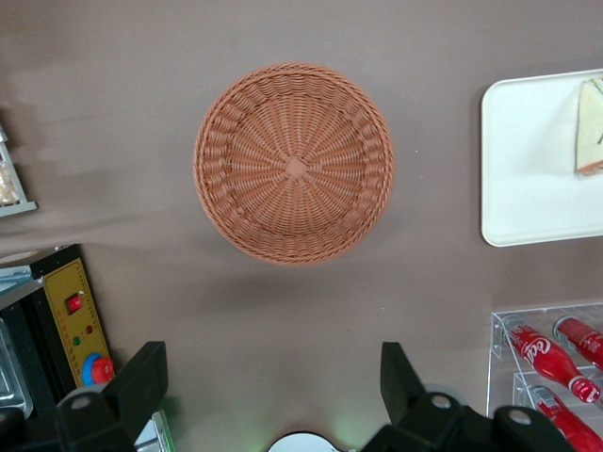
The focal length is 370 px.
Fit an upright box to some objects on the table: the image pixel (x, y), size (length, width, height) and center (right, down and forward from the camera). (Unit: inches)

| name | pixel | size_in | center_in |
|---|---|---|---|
| round wicker basket | [294, 162] | [11.2, 11.1, 2.2] | [-0.4, -3.5, 22.2] |

